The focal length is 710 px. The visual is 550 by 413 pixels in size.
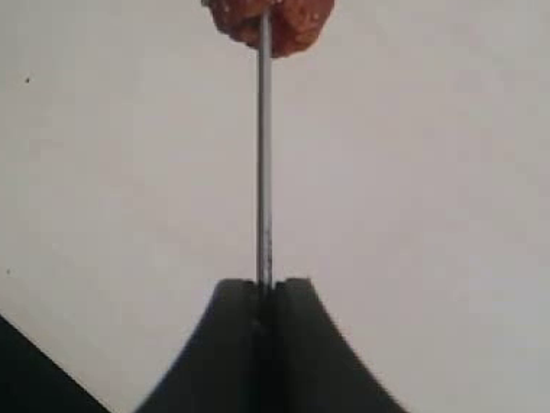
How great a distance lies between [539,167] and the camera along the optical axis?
0.869ft

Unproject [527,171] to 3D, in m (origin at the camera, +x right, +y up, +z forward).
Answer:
(0.093, 0.013, 0.266)

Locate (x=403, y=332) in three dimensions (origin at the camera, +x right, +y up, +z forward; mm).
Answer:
(48, -47, 278)

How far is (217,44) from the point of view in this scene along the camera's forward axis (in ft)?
0.944

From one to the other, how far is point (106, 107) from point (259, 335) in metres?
0.216

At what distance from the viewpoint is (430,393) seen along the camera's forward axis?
0.908 feet

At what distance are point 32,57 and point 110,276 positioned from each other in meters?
0.101

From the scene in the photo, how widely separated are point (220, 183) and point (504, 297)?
0.116 meters

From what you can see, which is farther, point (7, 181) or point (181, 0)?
point (7, 181)

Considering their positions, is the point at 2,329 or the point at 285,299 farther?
the point at 2,329

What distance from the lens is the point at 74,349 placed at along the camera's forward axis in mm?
307

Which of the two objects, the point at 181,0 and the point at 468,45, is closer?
the point at 468,45

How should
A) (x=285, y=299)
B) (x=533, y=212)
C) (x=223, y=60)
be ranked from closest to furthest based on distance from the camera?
(x=285, y=299) → (x=533, y=212) → (x=223, y=60)

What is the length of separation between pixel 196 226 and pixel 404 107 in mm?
96

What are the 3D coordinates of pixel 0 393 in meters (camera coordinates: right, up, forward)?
(-0.118, -0.079, 0.315)

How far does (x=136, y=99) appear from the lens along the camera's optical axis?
296 millimetres

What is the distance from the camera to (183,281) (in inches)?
11.62

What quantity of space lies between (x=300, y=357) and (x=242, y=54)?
0.689 feet

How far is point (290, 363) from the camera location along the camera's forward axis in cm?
9.2

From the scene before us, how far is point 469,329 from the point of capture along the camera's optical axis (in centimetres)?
27.3

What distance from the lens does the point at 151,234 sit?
29.7cm

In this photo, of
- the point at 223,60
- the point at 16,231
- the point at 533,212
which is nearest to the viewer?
the point at 533,212
